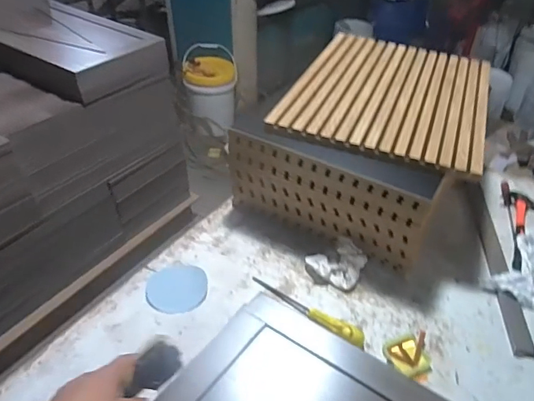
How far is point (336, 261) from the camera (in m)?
0.901
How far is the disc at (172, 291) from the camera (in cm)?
86.9
